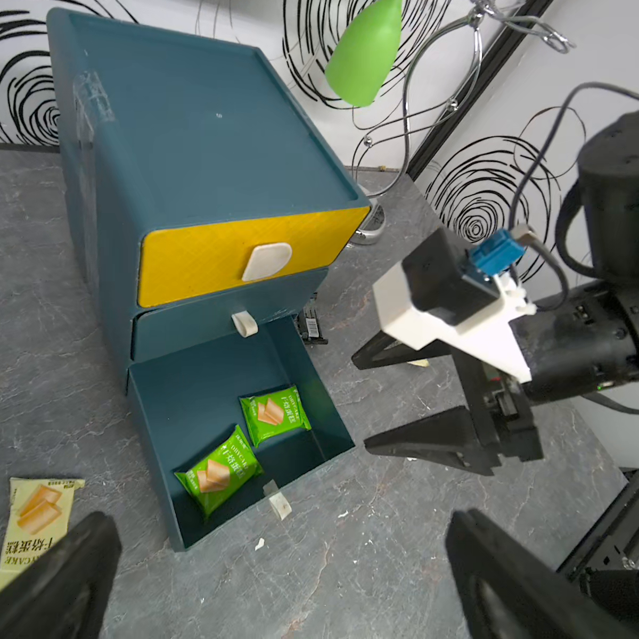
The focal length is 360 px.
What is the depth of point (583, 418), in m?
0.692
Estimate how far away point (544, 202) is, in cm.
69.6
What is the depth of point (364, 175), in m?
0.770
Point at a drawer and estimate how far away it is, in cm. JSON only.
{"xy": [191, 322], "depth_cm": 29.0}
